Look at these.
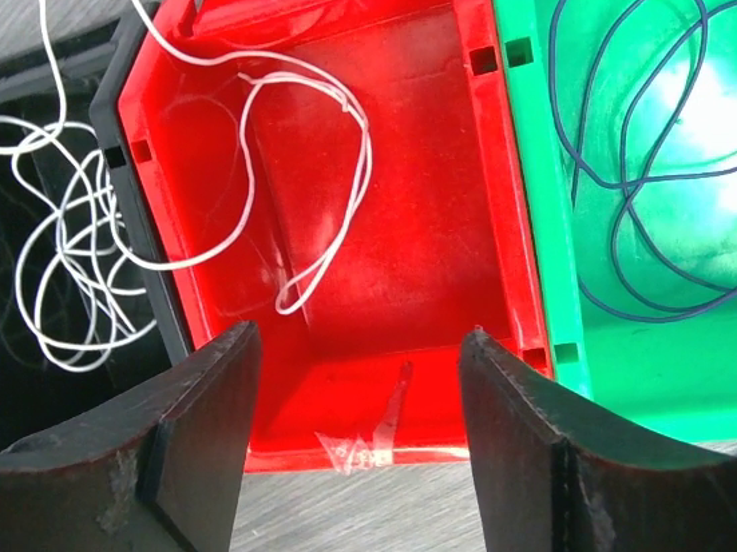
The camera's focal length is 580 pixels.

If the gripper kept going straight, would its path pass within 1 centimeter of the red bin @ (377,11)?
no
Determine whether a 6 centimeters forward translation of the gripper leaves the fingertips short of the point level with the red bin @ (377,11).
yes
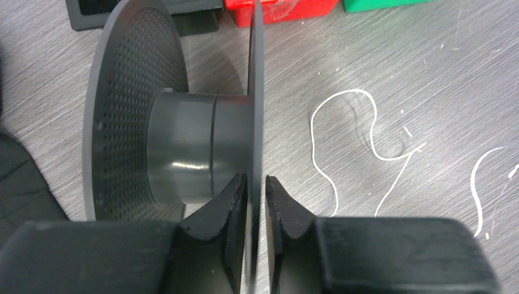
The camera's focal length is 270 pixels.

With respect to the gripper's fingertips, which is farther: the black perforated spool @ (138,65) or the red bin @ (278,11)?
the red bin
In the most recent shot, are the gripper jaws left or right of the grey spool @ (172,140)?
right
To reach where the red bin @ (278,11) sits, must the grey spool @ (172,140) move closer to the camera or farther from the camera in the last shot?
farther
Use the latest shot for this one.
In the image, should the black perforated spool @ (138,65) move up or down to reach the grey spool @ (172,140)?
down
